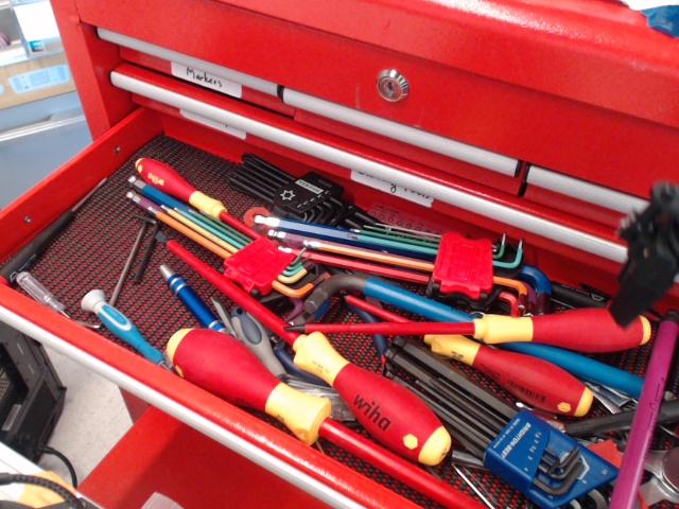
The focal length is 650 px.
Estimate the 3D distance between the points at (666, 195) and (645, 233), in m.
0.020
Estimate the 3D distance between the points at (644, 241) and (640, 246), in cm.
0.4
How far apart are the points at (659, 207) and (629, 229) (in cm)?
1.5
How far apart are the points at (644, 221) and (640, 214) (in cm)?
0.3
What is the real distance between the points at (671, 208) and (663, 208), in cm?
0.3
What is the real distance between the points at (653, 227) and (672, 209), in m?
0.018
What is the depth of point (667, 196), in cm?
24.7
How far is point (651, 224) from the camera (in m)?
0.263
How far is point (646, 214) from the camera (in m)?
0.258
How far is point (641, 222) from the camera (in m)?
0.261
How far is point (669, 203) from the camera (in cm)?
24.6
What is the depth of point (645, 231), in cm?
26.0
